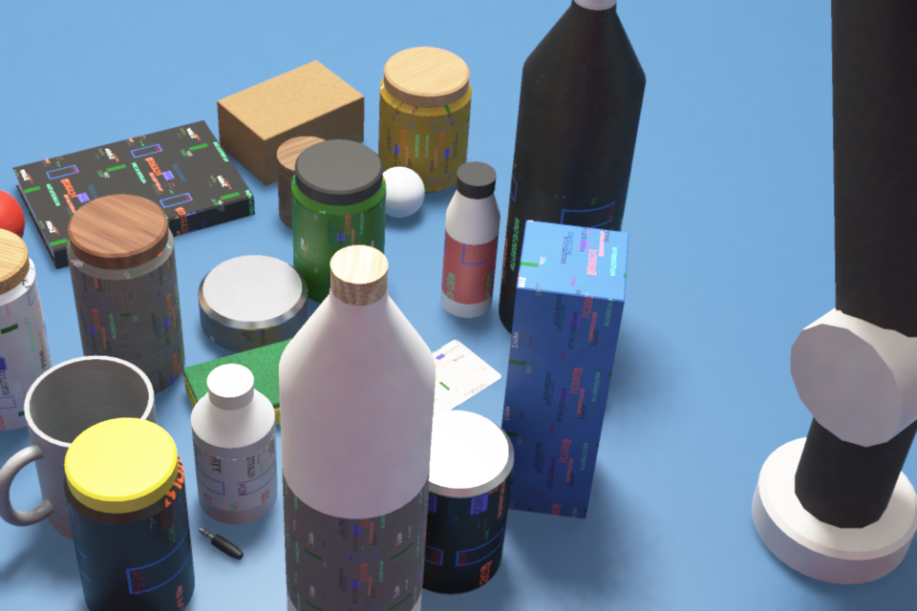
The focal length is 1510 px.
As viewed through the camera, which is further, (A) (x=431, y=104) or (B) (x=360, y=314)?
(A) (x=431, y=104)

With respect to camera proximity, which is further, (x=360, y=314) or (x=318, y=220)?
(x=318, y=220)

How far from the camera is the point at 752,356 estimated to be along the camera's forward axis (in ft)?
3.946

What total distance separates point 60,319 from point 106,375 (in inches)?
6.96

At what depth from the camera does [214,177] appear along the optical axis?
129.9cm

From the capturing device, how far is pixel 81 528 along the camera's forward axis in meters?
0.914

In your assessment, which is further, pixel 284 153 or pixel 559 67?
pixel 284 153

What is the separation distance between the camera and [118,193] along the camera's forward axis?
127.5 centimetres

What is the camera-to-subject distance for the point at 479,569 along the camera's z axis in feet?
3.287

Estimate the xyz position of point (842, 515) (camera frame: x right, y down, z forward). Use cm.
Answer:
(26.1, 14.3, 102.4)

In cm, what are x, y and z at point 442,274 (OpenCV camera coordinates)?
(-1.3, -2.5, 120.8)

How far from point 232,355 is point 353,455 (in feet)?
1.093

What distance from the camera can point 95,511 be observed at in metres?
0.901

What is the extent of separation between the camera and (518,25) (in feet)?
5.051

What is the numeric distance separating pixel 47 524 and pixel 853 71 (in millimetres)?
612

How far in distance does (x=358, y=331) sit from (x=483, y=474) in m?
0.194

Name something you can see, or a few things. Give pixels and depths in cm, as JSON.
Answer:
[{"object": "box", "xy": [562, 362], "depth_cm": 96.8}]

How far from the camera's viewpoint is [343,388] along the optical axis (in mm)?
805
